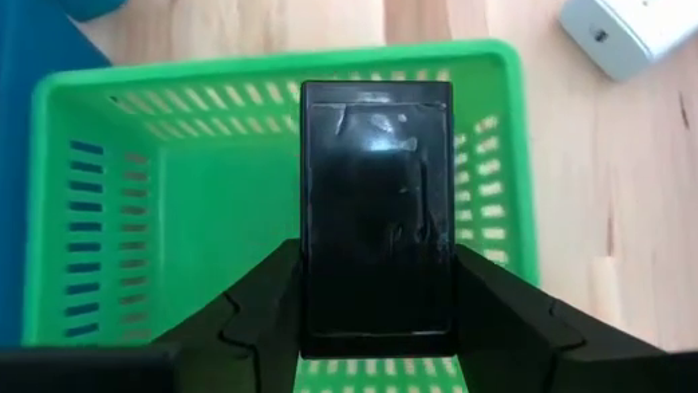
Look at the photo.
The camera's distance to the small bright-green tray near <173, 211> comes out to 19 centimeters.
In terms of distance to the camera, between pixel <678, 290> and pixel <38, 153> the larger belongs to pixel <678, 290>.
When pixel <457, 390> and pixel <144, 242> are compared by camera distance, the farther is pixel <144, 242>.
